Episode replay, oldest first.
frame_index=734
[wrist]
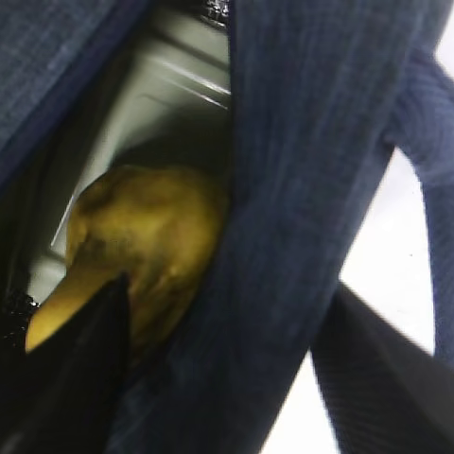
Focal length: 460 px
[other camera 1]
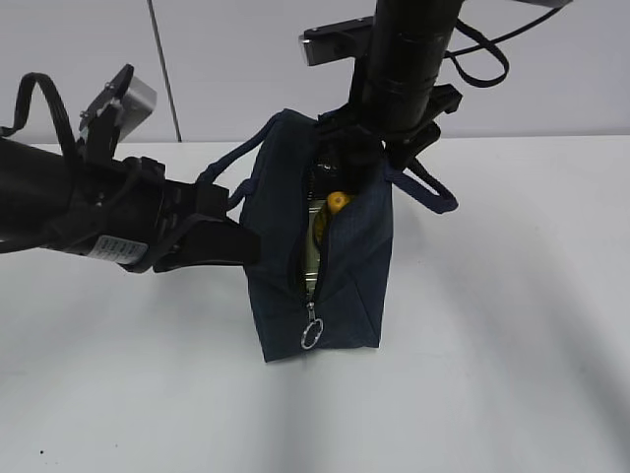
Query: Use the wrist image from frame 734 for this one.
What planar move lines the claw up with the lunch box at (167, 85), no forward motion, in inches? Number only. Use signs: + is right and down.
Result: -0.8, -1.6
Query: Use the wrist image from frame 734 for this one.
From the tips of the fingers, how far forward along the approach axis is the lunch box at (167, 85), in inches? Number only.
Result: 4.0
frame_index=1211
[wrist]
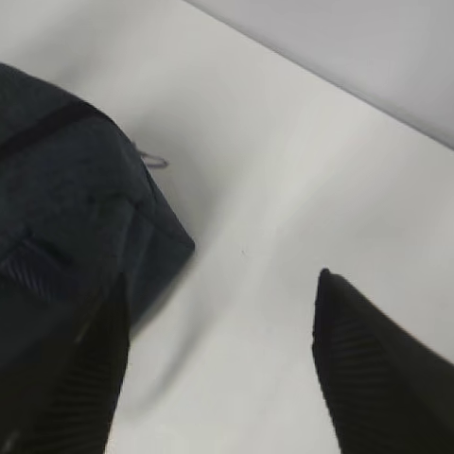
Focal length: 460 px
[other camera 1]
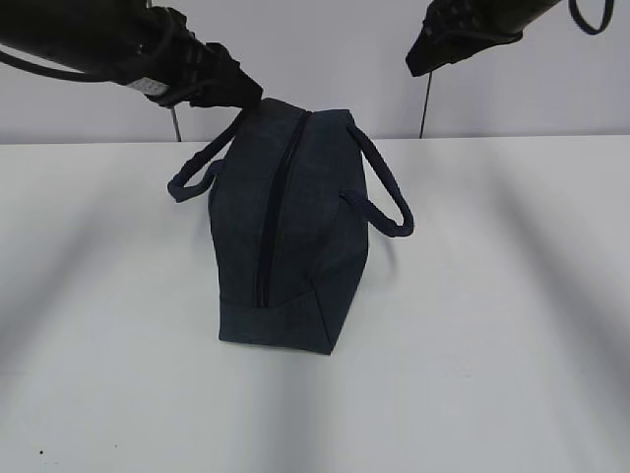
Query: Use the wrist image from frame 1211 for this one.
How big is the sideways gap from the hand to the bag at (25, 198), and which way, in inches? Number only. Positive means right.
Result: -3.4
